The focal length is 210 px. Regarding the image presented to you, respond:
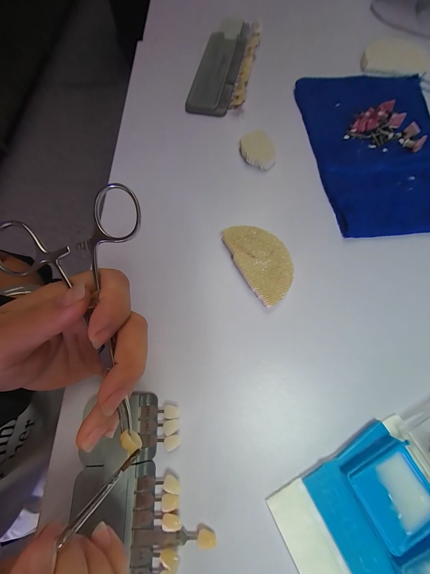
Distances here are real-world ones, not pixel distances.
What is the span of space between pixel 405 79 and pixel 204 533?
0.482m

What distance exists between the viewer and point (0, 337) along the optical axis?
93 millimetres

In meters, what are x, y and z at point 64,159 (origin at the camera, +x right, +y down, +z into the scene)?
(-0.301, -0.253, 0.417)

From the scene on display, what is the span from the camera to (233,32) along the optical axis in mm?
280

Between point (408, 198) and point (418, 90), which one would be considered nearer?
point (408, 198)

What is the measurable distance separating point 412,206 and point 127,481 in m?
0.316

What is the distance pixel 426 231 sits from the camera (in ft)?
0.617

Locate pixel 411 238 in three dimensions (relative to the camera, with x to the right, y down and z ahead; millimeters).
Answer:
(176, -43, 188)

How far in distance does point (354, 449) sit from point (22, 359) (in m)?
0.201

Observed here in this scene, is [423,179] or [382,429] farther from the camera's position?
[423,179]

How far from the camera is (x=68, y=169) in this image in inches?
17.15

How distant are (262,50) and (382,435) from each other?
437 millimetres

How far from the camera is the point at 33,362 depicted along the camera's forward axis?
0.107 meters

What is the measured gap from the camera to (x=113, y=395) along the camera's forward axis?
9.4 centimetres

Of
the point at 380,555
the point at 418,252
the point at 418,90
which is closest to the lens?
the point at 380,555

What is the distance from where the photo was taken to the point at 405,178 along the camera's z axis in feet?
0.669

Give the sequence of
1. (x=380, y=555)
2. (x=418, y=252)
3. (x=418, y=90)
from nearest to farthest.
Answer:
(x=380, y=555) < (x=418, y=252) < (x=418, y=90)

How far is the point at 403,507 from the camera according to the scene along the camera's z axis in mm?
121

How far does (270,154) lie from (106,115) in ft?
0.766

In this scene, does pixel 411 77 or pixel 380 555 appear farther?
pixel 411 77

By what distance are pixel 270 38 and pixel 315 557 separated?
0.506 meters

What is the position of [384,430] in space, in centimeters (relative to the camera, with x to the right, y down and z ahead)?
(11.2, 9.4, 13.8)

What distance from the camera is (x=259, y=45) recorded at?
277 millimetres
